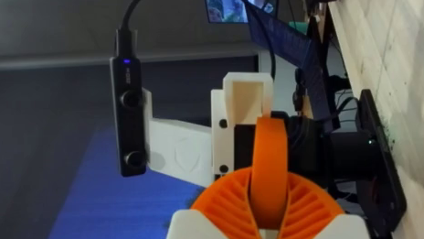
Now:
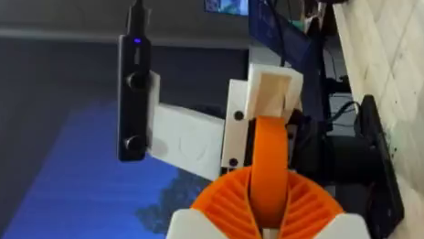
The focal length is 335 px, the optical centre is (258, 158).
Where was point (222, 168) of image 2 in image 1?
[215, 175]
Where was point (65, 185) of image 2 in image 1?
[91, 204]
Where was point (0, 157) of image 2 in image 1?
[29, 182]
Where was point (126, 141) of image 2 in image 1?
[126, 157]
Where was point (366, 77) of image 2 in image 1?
[363, 71]
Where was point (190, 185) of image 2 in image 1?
hidden
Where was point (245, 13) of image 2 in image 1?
[246, 20]
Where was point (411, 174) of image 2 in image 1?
[409, 165]
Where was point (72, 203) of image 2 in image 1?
[99, 221]
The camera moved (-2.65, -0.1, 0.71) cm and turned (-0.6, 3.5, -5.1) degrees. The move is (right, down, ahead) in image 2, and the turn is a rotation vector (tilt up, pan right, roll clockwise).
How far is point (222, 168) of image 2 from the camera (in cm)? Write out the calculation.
Same point in image 1: (215, 175)
Lens distortion: small
Without the rotation = (215, 175) rotated by (0.6, -3.5, 5.1) degrees = (193, 167)
Shift in x = 193 − 222 = -29 px
Pixels from centre = 193 − 258 = -65 px
Depth = (focal length × move right − pixels from centre × move ahead) ÷ shift = (335 × (-2.65) − (-65) × 0.71) ÷ (-29) = (-887.75 − (-46.15)) ÷ (-29) = -841.6 ÷ (-29) = 29.0 cm
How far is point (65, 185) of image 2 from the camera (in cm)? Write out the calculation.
Same point in image 1: (91, 204)
Lens distortion: small
Without the rotation = (91, 204) rotated by (0.6, -3.5, 5.1) degrees = (61, 185)
Shift in x = 61 − 65 = -4 px, too small to triangulate
Depth ≈ 254.2 cm
